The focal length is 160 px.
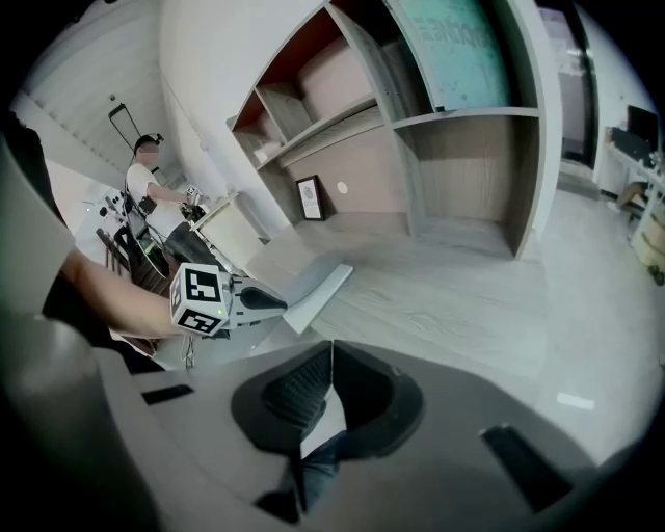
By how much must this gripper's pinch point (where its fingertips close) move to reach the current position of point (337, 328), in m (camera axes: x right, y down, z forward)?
(0.015, 0.080, 0.204)

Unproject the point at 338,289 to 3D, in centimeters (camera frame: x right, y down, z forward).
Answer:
(1.2, 6.1, 38.3)

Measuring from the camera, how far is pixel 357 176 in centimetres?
50.0

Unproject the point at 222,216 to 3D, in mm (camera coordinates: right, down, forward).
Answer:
(-772, -337, 937)

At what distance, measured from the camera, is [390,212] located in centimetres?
52.9

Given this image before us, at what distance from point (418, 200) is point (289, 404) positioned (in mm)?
460

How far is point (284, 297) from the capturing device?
1.434 feet

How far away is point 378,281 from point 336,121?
0.43 meters

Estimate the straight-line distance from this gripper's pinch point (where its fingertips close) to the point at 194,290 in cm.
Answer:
18.9

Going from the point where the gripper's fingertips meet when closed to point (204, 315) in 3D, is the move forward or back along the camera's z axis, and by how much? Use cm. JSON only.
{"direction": "forward", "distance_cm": 5.9}

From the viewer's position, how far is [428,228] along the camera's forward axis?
39.6 centimetres

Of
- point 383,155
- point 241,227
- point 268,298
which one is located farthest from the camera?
point 241,227

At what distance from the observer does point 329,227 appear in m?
0.64

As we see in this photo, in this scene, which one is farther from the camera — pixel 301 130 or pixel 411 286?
pixel 301 130

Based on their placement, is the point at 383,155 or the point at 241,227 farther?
the point at 241,227

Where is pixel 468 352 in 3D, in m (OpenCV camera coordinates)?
(0.207, 0.136, 0.178)

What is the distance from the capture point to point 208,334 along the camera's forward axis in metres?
0.19

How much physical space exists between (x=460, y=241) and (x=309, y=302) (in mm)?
406

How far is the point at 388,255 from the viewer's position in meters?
0.40

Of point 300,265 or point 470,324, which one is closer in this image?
point 470,324

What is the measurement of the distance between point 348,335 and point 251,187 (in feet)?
4.21

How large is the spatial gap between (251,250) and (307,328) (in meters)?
1.03

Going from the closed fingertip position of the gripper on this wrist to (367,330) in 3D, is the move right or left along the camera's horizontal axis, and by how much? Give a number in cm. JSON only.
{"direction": "right", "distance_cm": 7.1}

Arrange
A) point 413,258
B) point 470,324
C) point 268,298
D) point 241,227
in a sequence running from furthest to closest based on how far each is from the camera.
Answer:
point 241,227, point 413,258, point 268,298, point 470,324

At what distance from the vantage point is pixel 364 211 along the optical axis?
0.61 m

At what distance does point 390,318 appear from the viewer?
10.99 inches

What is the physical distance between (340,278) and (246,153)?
0.69 meters
